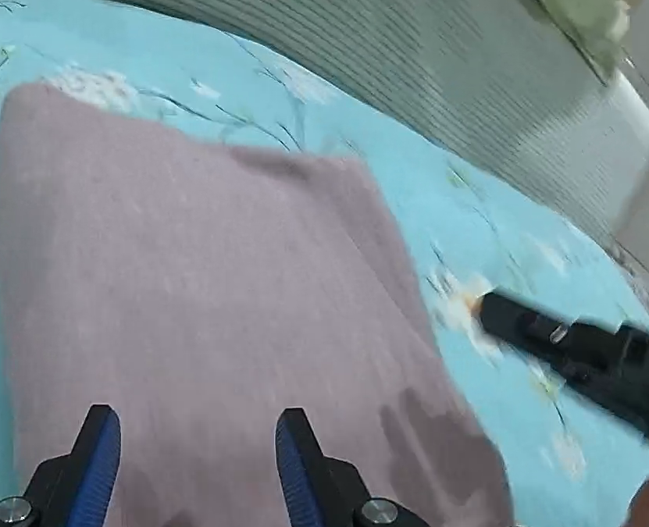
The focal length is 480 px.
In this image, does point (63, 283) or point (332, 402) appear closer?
point (63, 283)

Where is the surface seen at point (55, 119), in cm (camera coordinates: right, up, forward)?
(-13.7, 7.9, 21.7)

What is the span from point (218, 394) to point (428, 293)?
0.928 ft

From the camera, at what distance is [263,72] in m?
0.450

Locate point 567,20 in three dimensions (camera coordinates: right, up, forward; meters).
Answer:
(0.394, 0.363, 0.603)

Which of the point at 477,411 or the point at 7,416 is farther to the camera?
the point at 477,411

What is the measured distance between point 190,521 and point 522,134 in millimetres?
709

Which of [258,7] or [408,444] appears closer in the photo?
[408,444]

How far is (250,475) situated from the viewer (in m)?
0.161

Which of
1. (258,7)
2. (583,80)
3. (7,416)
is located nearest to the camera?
(7,416)

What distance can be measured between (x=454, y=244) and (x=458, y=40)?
0.272 meters

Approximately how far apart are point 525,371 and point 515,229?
23.3 cm

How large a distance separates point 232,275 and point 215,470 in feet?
0.314

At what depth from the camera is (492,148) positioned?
0.677m

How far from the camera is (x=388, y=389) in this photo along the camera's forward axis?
23.4 cm

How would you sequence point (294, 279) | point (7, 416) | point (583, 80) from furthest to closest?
point (583, 80), point (294, 279), point (7, 416)

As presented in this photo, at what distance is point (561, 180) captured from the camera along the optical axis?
0.767 meters

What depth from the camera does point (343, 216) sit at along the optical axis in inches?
12.33

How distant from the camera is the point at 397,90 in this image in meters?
0.572

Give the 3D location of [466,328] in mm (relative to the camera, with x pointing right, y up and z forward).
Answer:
(129, -55, 416)

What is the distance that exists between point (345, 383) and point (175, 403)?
89mm

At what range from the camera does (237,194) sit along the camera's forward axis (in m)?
0.274

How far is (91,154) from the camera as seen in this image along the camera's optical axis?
0.213 metres
